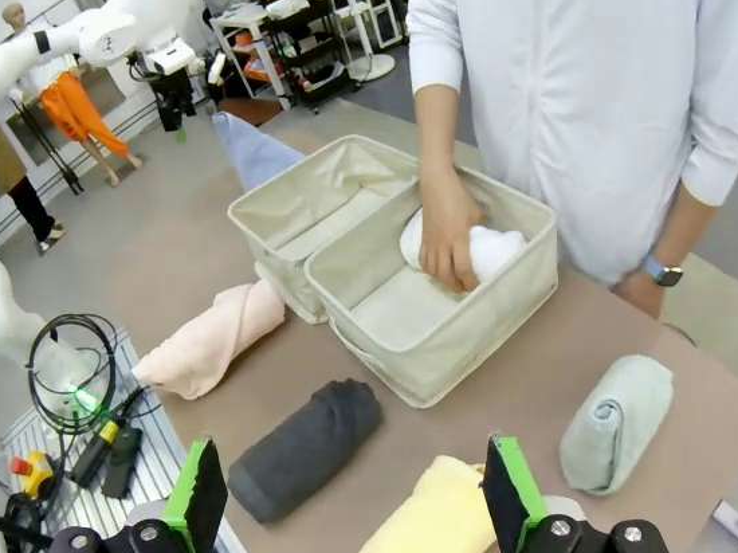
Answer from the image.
> distance from pixel (364,232) to pixel (346,19) in inches? Leave out the unit.
119.3
> So is pixel (346,19) further from the camera than 88 inches, would you say? (yes/no)
Yes
> Between pixel (349,234) and pixel (0,470), which is nearer the lens?
pixel (349,234)
> What is the depth value of pixel (364,232) in inches? Leave out the unit.
27.1
